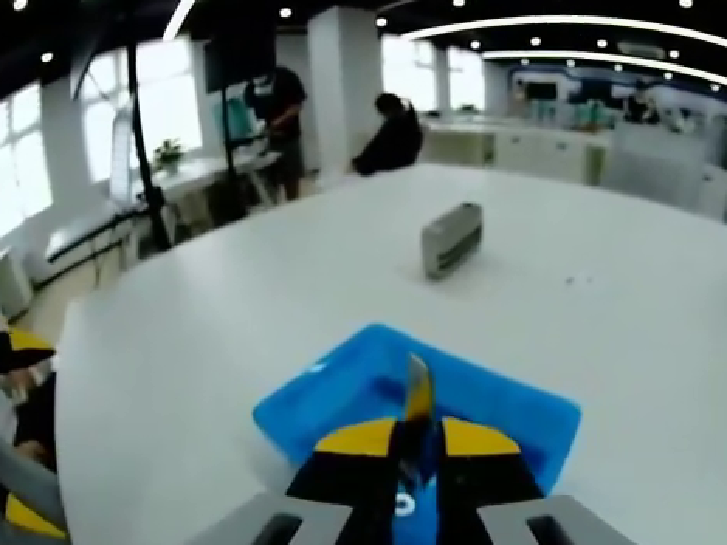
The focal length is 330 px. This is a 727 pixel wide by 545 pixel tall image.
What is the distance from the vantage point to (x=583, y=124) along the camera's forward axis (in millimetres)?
3531

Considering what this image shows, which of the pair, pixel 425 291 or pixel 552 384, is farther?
pixel 425 291

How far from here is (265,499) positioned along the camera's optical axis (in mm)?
56

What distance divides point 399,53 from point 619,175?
15.260 ft

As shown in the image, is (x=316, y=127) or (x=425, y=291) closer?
(x=425, y=291)

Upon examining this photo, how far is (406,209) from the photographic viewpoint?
26.23 inches

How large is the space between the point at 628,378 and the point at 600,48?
18.617ft

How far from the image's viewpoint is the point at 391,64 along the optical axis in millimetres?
4419

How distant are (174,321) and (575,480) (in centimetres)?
46.7

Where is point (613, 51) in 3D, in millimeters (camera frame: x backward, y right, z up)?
(-3036, 3633, 3396)

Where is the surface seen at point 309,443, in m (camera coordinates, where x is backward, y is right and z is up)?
(-0.213, -0.043, -0.123)

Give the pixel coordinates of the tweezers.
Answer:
(417,394)

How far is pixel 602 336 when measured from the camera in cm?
26.3

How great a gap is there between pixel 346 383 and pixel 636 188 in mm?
1431

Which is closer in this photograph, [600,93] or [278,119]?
[278,119]

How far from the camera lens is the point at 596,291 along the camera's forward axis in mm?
328

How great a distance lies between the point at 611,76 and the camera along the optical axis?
321.0cm

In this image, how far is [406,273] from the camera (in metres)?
0.43
